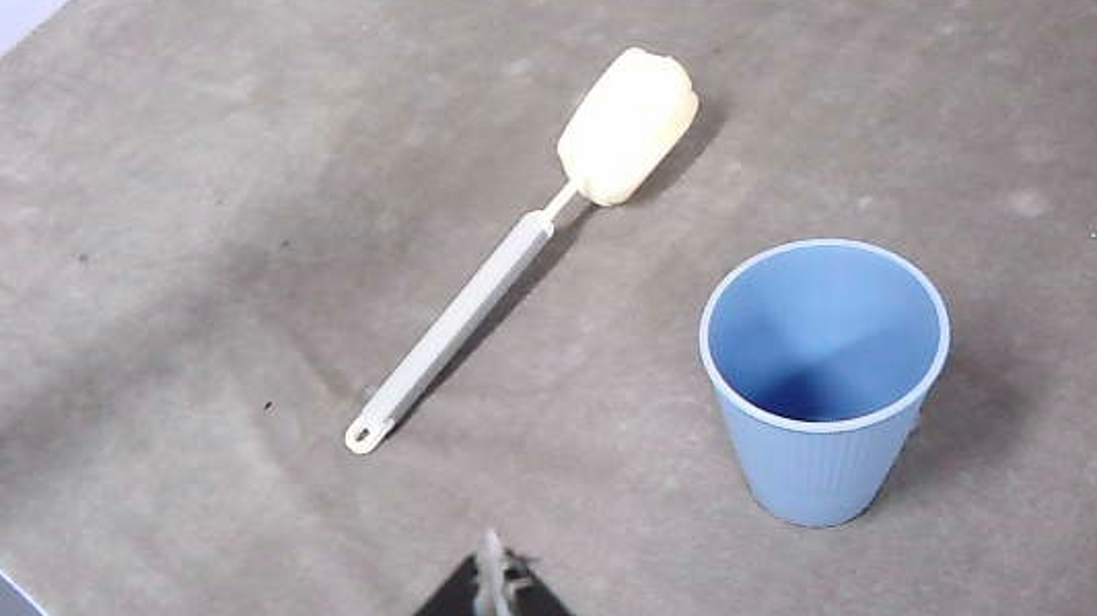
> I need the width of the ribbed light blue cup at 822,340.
8.2 cm.
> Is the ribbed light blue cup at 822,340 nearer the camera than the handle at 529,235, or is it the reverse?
The ribbed light blue cup.
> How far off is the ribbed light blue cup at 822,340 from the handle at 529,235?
18.0 cm.
